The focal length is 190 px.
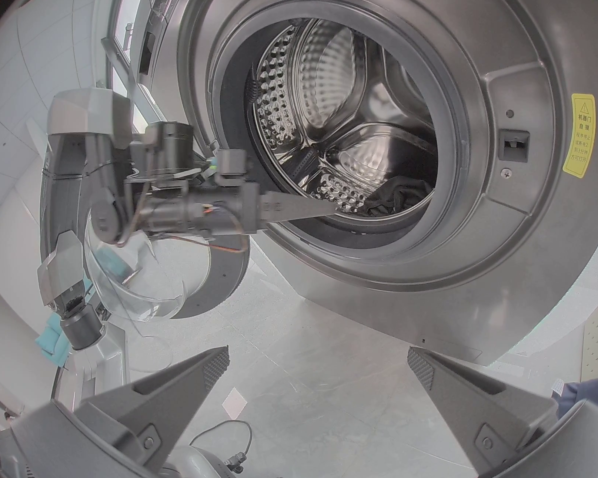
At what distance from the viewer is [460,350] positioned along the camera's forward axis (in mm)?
266

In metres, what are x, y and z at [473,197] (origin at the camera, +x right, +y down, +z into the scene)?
(0.137, -0.036, 0.117)

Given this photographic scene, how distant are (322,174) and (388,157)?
0.658ft

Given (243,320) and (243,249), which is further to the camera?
(243,320)

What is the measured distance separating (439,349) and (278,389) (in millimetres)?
436

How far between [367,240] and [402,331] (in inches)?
9.92

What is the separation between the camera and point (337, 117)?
429 mm

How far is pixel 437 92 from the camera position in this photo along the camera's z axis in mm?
88

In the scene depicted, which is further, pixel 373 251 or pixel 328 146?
pixel 328 146

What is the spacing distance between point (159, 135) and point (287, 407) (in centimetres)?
61.2

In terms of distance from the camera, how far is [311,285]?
1.600 ft

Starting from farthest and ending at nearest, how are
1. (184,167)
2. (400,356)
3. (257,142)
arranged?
(400,356)
(257,142)
(184,167)

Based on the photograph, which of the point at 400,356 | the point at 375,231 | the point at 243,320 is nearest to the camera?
the point at 375,231

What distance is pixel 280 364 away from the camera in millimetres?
511

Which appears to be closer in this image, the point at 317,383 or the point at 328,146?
the point at 317,383

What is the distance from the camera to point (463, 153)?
10.2 centimetres

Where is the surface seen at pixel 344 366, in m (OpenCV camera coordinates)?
(0.116, 0.331, 0.429)

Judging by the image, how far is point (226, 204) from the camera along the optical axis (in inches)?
7.30

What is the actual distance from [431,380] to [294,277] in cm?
47.6

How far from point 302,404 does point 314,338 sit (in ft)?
0.626

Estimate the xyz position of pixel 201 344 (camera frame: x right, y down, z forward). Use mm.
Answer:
(-434, 453, 721)

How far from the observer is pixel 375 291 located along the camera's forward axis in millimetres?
306

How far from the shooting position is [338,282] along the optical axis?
0.374 m
